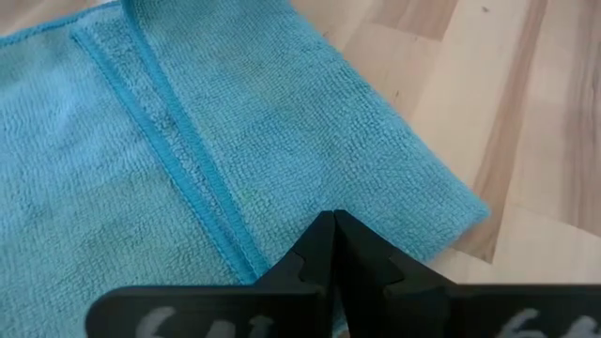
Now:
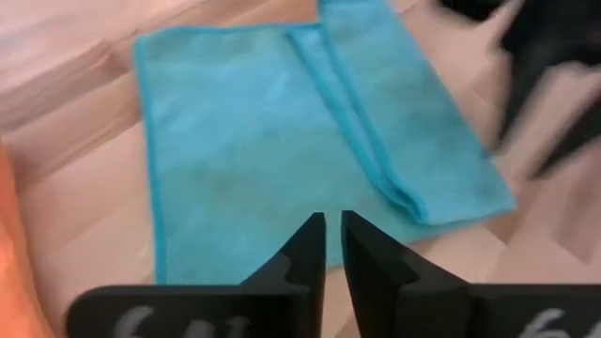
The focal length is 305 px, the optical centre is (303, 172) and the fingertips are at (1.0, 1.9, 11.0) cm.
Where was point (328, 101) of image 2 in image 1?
[139, 124]
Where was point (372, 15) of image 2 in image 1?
out of view
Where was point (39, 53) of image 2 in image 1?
out of view
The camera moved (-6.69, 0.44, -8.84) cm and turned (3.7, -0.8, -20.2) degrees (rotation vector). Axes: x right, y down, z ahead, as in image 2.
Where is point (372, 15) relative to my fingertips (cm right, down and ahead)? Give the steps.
Same point in image 1: out of view, so can't triangulate
Depth ≈ 28.2 cm
Right of the camera = (x − centre x) × depth ÷ focal length = (372 − 303) × 28.2 ÷ 305 = 6.4 cm
Down from the camera = (y − centre y) × depth ÷ focal length = (15 − 172) × 28.2 ÷ 305 = -14.5 cm
From the fingertips = (right, down, depth) − fingertips = (6.4, -14.5, 28.2) − (1.0, 1.9, 11.0) = (5.4, -16.4, 17.2) cm
Between the fingers? no
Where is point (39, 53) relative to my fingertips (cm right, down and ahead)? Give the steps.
Same point in image 1: out of view, so can't triangulate
Depth ≈ 22.1 cm
Right of the camera ≈ -19.3 cm
Down from the camera ≈ -8.7 cm
From the fingertips = (right, down, depth) − fingertips = (-19.3, -8.7, 22.1) − (1.0, 1.9, 11.0) = (-20.3, -10.6, 11.1) cm
Between the fingers? no
